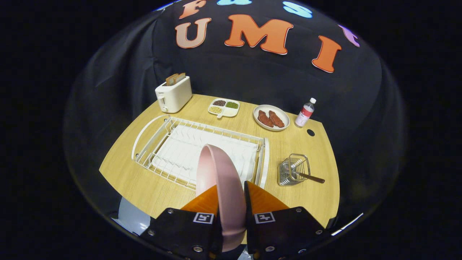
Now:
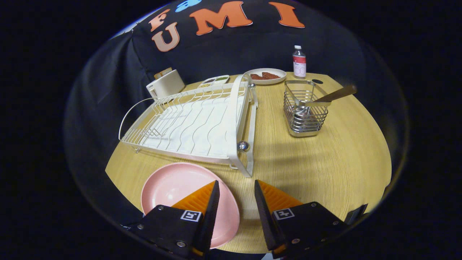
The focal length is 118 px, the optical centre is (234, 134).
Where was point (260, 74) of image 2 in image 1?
[267, 113]
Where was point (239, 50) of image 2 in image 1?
[258, 79]
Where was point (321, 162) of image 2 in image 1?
[290, 202]
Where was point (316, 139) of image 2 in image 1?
[291, 187]
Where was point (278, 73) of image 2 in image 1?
[283, 117]
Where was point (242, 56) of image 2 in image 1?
[257, 85]
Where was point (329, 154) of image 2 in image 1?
[296, 198]
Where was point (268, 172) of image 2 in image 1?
hidden
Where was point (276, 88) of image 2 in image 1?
[277, 137]
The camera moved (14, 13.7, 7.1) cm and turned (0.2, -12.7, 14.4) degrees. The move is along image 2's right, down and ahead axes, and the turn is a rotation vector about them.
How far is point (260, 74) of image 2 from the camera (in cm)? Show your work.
Same point in image 1: (267, 113)
Lens distortion: too large to triangulate
Depth by eye ≈ 48.3 cm
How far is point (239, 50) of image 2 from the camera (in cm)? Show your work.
Same point in image 1: (258, 79)
Lens distortion: too large to triangulate
Depth by eye ≈ 49.9 cm
